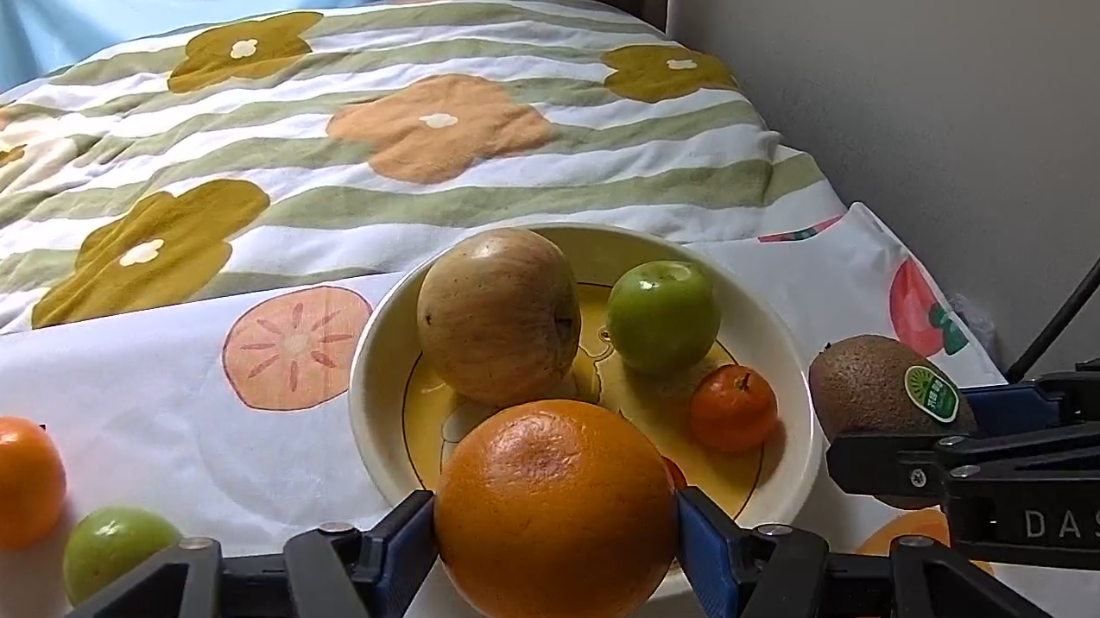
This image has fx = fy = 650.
Edge to edge, how wide is the green apple at <661, 309>?
Answer:
Approx. 2.0 in
The flowered quilt at <297, 146> to the bright orange at <556, 523>, how far?
Answer:
Approx. 30.0 in
How far is the flowered quilt from where the picture was taken?
Answer:
Approx. 29.2 in
How far from the camera would you say the bright orange at <556, 523> is?
Answer:
Approx. 4.9 in
